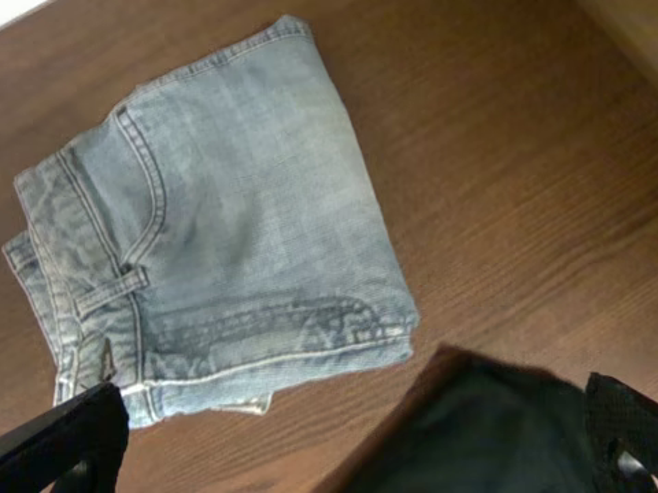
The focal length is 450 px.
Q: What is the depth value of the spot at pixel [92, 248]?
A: From where the picture was taken, the spot at pixel [92, 248] is about 29.1 cm away.
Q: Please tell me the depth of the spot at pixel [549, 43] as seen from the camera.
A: From where the picture was taken, the spot at pixel [549, 43] is about 33.2 cm away.
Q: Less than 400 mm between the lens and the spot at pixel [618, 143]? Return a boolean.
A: True
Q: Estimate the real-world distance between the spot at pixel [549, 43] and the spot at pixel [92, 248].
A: From the spot at pixel [549, 43] to the spot at pixel [92, 248] it is 36.0 cm.
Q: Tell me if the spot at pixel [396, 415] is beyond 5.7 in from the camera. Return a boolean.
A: True
